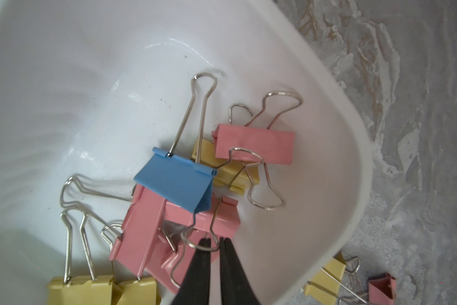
If the arm on the image's left takes whichever of the two is further left, which does it take, the pink clip at (383, 286) or the yellow clip at (227, 172)?
Answer:
The yellow clip
If I tell a helper to swap the blue clip at (179, 179) with the pink clip at (383, 286), in which direction would they carry the blue clip at (179, 179) across the image, right or left?
Answer:
Right
A robot must accept the correct claim about distance to the camera. Which does it accept: the yellow clip at (227, 172) is nearer or the pink clip at (383, 286) is nearer?
Answer:
The yellow clip is nearer
Suppose a person claims the blue clip at (179, 179) is farther from the lens than the pink clip at (383, 286). Is that person wrong or right?
Answer:
Wrong
